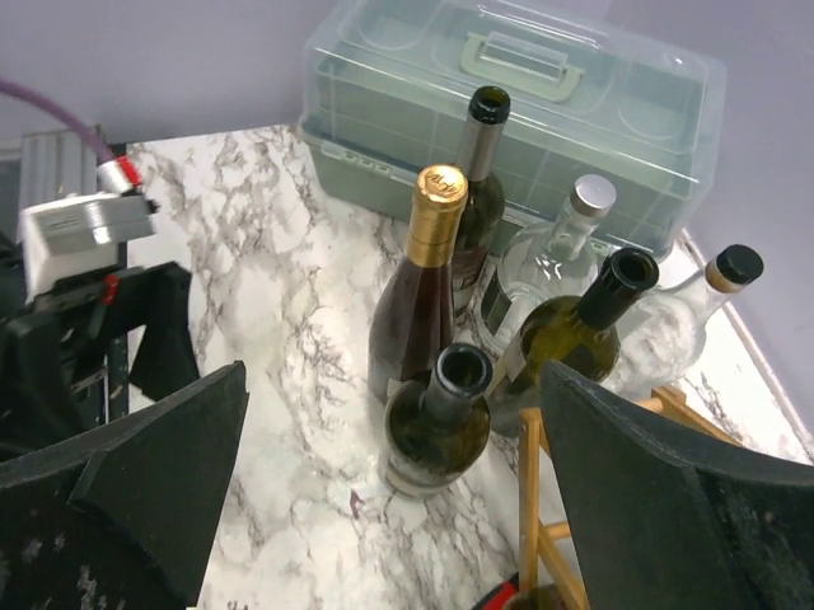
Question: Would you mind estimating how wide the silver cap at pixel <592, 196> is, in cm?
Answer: The width across the silver cap at pixel <592, 196> works out to 3.1 cm.

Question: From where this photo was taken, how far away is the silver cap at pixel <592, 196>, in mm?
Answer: The silver cap at pixel <592, 196> has a depth from the camera of 376 mm.

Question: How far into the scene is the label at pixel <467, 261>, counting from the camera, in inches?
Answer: The label at pixel <467, 261> has a depth from the camera of 18.2 in.

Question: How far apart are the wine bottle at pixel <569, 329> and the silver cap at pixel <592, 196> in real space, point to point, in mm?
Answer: The estimated distance from the silver cap at pixel <592, 196> to the wine bottle at pixel <569, 329> is 106 mm.

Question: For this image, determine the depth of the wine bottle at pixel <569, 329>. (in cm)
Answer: The wine bottle at pixel <569, 329> is at a depth of 35.0 cm.

